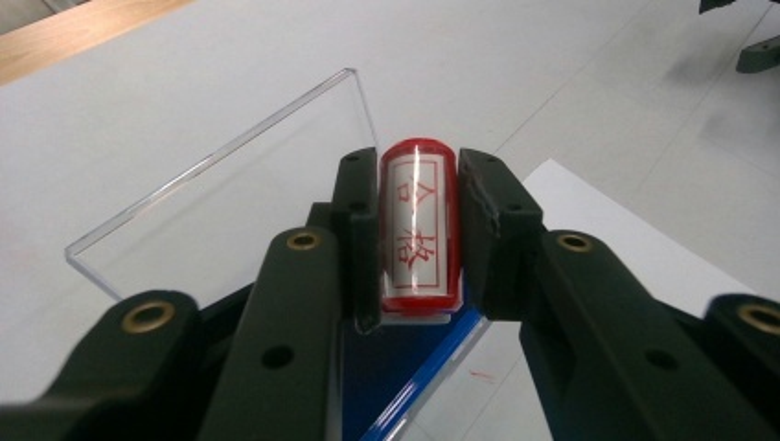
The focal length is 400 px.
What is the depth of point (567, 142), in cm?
29.6
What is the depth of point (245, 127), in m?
0.283
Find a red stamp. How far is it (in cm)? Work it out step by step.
Pixel: (420, 225)
Opposite edges: (421, 138), (421, 315)
Span in pixels = 315 - 138 = 177 px
Real span ~ 4.7 cm
Distance = focal length * real span / span in pixels = 400 * 4.7 / 177 = 10.6 cm
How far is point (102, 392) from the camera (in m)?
0.048
